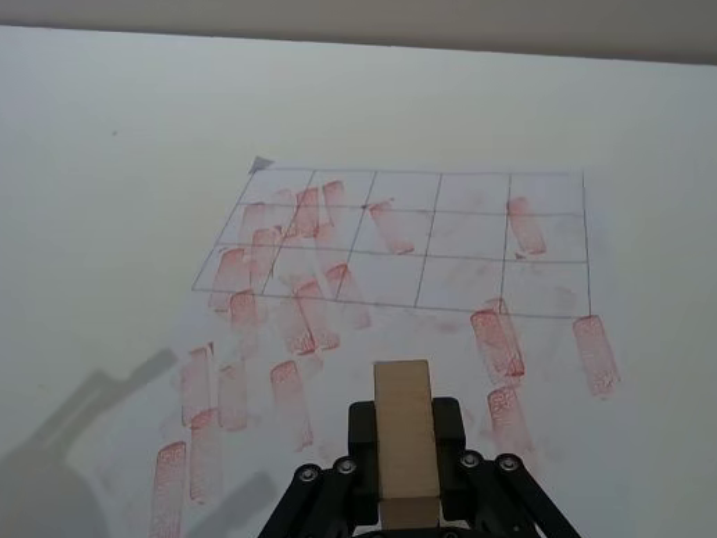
Give me the range from the camera to the stamp seen at 402,437. (in millimeters)
159

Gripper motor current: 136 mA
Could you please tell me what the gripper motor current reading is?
136 mA

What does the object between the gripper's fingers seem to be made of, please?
Wood

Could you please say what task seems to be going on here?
Stamping red marks on paper

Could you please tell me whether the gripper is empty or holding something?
The gripper is closed around a block.

